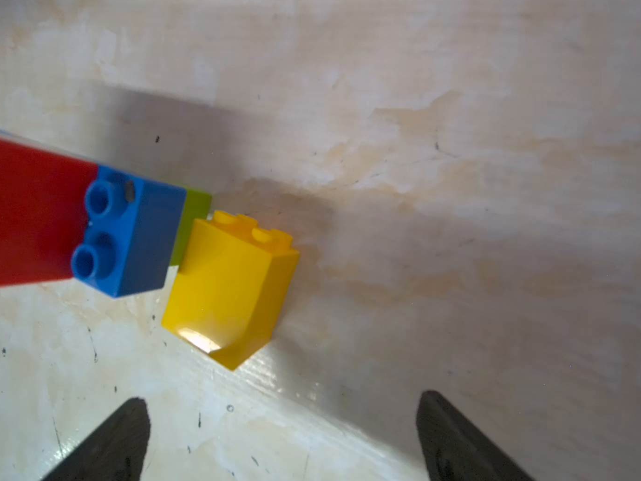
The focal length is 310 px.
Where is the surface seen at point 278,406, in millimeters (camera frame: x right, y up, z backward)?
(-18, -65, -130)

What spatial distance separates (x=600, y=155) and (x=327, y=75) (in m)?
0.09

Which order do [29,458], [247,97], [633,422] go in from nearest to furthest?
[633,422]
[247,97]
[29,458]

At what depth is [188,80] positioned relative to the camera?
14.1 centimetres

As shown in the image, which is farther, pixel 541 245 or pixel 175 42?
pixel 175 42

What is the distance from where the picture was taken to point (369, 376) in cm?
12.2

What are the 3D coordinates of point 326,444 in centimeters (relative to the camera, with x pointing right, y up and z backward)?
(0.1, -7.5, -12.6)

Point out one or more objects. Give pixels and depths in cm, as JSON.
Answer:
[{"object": "loose yellow brick", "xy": [230, 285], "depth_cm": 10.1}]

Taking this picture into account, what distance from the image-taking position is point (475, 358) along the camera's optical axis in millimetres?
115

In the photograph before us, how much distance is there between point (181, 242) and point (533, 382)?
0.13 metres

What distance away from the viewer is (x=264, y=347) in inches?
5.18

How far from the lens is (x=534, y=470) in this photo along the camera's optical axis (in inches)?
4.37

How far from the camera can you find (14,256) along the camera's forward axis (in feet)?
0.23

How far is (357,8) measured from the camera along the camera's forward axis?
0.408 ft

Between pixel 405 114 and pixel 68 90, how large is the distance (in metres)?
0.18

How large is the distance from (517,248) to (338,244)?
6.0 cm

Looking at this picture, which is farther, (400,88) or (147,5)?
(147,5)

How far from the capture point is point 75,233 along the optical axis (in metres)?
0.08
